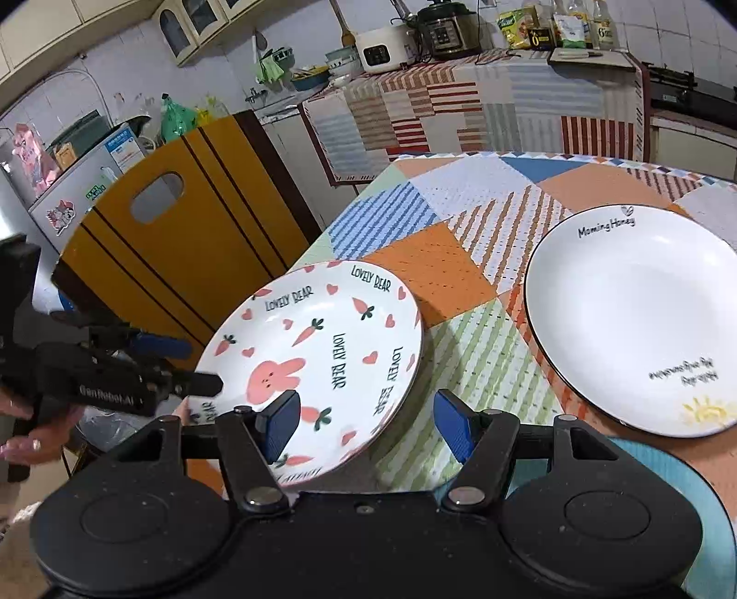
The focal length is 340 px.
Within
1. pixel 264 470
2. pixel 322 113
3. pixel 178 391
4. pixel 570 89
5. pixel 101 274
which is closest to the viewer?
pixel 264 470

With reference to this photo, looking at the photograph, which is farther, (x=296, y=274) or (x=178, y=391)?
(x=296, y=274)

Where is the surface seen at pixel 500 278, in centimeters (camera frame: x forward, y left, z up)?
(26.2, -11.1, 3.4)

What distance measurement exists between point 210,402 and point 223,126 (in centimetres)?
42.8

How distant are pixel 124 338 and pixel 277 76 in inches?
74.34

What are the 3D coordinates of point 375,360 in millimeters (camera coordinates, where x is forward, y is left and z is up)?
(248, -8, -28)

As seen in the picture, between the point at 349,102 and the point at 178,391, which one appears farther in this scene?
the point at 349,102

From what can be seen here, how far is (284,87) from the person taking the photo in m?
1.69

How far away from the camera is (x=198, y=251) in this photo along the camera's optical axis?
18.86 inches

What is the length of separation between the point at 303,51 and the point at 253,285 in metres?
1.67

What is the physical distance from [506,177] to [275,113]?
148.2 centimetres

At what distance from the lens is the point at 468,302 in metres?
0.26

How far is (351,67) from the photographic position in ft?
4.15

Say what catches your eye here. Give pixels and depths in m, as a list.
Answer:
- plain white plate (640, 314): 0.183 m

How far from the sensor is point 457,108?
0.98 m

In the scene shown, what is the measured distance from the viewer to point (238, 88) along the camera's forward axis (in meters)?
1.83

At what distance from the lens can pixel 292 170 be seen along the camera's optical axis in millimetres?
1647

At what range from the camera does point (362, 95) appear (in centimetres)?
111.7
